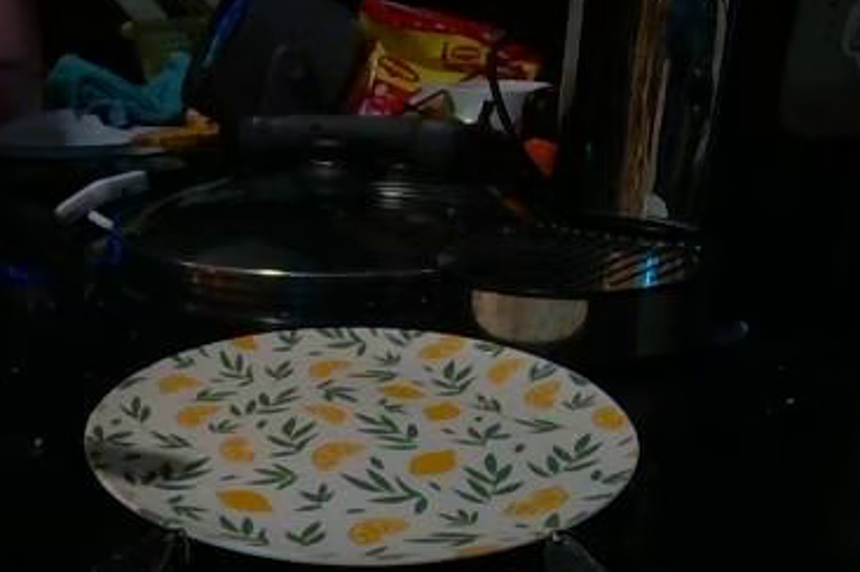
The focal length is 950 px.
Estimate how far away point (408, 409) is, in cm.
35.5
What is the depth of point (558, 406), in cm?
35.1
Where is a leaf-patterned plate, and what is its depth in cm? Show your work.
Position in the image: (350, 446)
Opposite edges: (87, 446), (638, 446)
Apparent size = 638 - 87 = 551 px
Actual size ≈ 18.1 cm
Depth = focal length · actual size / apparent size = 950 · 18.1 / 551 = 31.2 cm
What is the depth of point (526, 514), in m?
0.28
